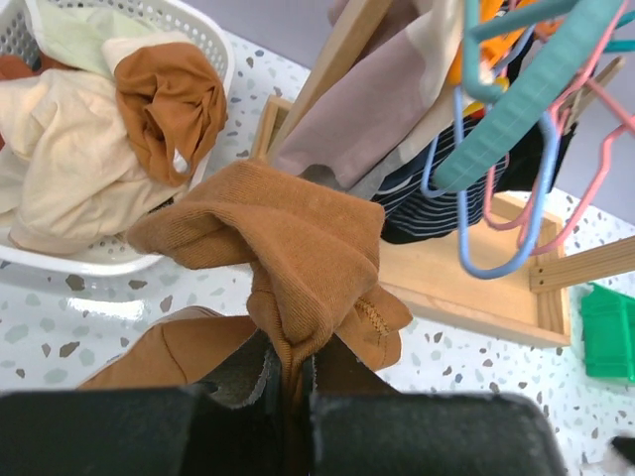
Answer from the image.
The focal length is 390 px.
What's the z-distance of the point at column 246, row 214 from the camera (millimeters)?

Around 100 millimeters

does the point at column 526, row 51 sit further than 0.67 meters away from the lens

Nope

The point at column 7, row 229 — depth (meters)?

Around 0.362 meters

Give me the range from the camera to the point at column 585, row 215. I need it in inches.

Around 32.9 inches

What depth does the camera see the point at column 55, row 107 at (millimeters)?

Around 341 millimeters

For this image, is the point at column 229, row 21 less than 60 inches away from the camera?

Yep

